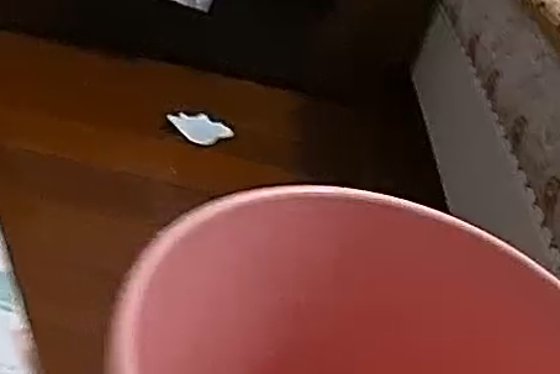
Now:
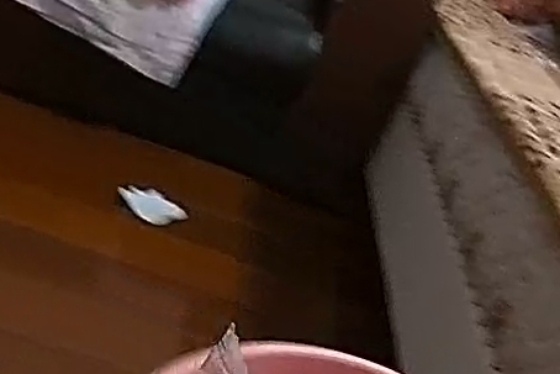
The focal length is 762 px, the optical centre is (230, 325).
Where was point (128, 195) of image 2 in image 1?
[176, 121]
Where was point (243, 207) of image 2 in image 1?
[290, 120]
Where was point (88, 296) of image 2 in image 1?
[144, 221]
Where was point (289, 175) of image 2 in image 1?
[334, 87]
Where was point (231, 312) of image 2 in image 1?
hidden
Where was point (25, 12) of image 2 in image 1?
out of view
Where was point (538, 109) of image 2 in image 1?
out of view
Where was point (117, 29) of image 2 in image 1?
out of view
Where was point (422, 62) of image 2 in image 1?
out of view
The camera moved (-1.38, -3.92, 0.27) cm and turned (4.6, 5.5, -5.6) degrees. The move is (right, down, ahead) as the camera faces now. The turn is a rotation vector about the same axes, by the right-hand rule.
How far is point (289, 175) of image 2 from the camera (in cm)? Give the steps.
Match in image 1: (334, 87)
Lens distortion: too large to triangulate
Estimated depth ~ 151.1 cm
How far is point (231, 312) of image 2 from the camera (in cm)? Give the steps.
Match in image 1: hidden, so can't triangulate
Estimated depth ~ 118.7 cm
